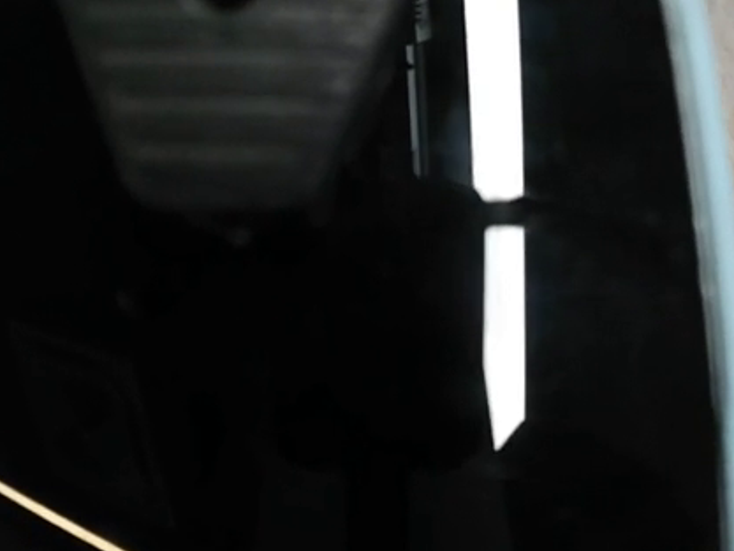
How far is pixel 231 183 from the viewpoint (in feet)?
0.213

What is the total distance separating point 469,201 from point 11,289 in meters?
0.038

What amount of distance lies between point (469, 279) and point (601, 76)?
2.0 centimetres

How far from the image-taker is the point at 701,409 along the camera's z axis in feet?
0.229

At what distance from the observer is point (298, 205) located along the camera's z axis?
6.6cm

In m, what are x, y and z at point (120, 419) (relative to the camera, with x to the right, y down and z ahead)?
(-0.020, 0.012, 0.070)

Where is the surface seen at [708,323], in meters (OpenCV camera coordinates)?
(0.028, 0.004, 0.070)

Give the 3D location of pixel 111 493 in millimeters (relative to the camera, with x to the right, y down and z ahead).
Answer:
(-21, 18, 70)

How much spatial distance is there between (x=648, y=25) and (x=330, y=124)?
0.092 ft

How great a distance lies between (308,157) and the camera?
2.55 inches

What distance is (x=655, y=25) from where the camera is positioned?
0.070m

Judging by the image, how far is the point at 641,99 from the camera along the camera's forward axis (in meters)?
0.070

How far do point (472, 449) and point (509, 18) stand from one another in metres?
0.034

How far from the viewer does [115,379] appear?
0.230 ft

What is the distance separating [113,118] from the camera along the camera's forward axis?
0.211 feet

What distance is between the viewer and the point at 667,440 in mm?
70

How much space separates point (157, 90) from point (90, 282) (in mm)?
17

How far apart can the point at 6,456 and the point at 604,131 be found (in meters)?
0.055
